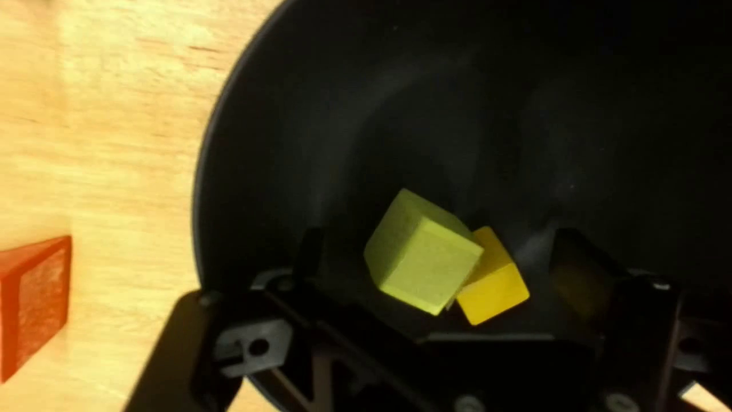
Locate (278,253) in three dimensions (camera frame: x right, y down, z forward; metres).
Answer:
(-0.031, 0.016, 0.144)

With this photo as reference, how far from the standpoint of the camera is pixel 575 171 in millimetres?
176

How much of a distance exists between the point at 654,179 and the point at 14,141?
245 mm

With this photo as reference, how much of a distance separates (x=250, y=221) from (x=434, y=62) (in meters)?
0.087

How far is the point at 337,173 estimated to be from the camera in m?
0.164

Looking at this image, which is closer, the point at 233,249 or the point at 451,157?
the point at 233,249

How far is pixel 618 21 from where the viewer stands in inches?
5.02

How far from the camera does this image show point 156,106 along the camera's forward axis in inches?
6.34

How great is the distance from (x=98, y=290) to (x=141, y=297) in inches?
0.71

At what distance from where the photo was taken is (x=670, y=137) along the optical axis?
14.9 centimetres

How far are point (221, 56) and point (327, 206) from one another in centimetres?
6.9

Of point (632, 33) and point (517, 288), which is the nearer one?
point (632, 33)

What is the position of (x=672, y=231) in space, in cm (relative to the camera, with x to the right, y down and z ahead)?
(11.4, 0.9, 15.8)

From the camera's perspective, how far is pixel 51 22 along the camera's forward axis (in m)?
0.149

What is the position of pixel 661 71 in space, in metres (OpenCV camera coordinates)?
(0.095, -0.044, 0.136)

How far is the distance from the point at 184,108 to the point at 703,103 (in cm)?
18.0

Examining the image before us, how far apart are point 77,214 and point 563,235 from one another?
0.630 feet

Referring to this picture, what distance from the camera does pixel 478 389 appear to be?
7.1cm

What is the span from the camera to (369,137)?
16.4cm

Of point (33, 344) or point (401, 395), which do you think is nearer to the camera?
point (401, 395)

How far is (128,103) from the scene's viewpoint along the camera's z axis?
160 mm

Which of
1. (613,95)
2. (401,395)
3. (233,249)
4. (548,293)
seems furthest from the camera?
(548,293)

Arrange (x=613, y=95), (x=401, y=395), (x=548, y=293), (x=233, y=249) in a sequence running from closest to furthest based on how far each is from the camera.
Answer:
(x=401, y=395) → (x=233, y=249) → (x=613, y=95) → (x=548, y=293)
